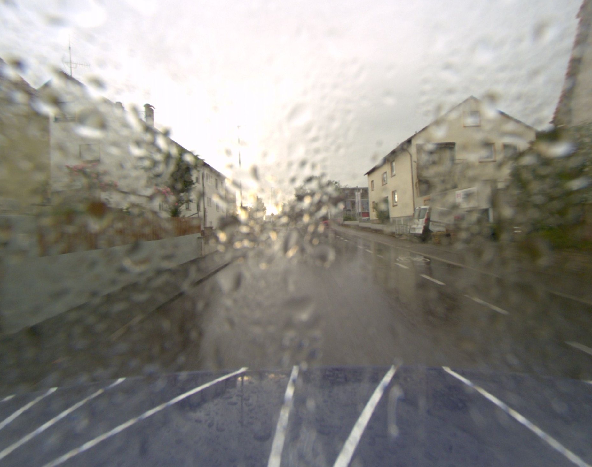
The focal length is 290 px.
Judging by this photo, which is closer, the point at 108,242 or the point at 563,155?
the point at 108,242

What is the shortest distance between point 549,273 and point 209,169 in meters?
30.6

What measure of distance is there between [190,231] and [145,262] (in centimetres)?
331

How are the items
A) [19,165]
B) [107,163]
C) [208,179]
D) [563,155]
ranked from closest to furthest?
1. [563,155]
2. [19,165]
3. [107,163]
4. [208,179]

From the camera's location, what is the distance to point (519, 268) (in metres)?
8.09

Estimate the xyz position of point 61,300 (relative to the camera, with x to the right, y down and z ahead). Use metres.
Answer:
(-3.91, 1.10, 4.95)

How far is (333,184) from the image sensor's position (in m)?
62.3

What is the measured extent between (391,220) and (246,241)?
1523 cm

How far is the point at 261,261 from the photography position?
1156 centimetres

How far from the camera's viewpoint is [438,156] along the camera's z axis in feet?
77.9

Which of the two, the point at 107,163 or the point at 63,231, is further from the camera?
the point at 107,163

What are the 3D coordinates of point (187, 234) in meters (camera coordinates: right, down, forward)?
(-3.90, 0.04, 10.54)

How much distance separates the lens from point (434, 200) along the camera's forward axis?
704 inches

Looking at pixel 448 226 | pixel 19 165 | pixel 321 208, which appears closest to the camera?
pixel 19 165

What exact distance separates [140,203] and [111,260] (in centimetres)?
1021

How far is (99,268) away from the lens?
585 centimetres

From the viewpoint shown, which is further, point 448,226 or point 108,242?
point 448,226

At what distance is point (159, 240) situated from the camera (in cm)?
855

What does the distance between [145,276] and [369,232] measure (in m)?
19.4

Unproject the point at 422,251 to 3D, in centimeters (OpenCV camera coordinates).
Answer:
(524, 73, 1208)

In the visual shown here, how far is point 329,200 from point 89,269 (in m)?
55.4

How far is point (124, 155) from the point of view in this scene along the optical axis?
18722mm

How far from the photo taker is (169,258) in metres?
9.02
